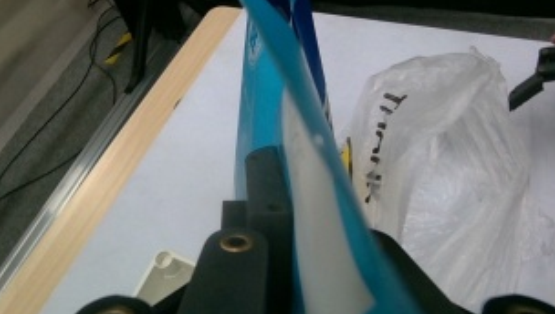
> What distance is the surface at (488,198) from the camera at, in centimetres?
46.7
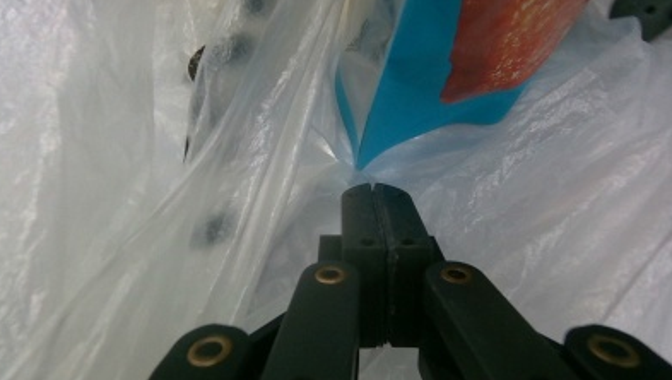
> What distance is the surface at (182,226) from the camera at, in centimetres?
10.4
